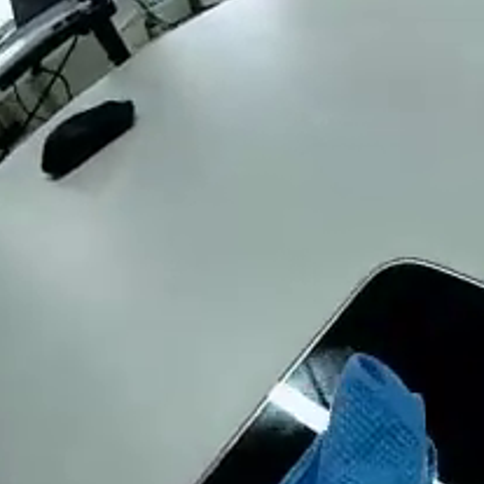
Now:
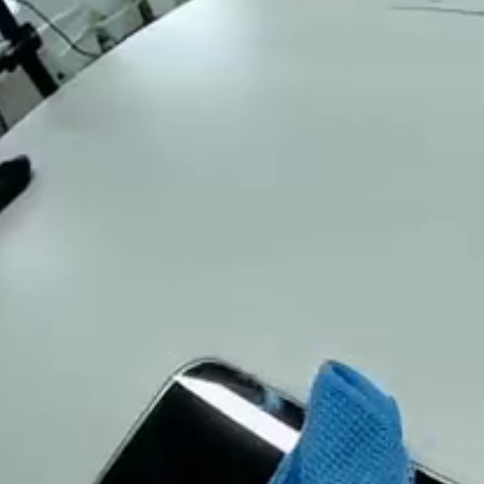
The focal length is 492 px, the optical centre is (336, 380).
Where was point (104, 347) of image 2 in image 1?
[263, 252]
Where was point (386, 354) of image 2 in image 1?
out of view
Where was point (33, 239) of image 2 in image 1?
[150, 169]
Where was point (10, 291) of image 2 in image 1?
[128, 212]
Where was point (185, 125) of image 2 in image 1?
[308, 76]
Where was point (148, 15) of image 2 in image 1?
[197, 3]
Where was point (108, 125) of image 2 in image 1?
[215, 76]
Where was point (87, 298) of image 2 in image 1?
[233, 212]
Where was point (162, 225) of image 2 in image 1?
[309, 154]
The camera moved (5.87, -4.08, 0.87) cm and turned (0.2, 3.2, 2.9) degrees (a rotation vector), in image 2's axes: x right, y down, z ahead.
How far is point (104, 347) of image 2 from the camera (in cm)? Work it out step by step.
Same point in image 1: (263, 252)
Lens distortion: too large to triangulate
Depth ≈ 21.0 cm
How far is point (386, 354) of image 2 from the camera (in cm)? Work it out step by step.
Same point in image 1: out of view, so can't triangulate
Depth ≈ 17.0 cm
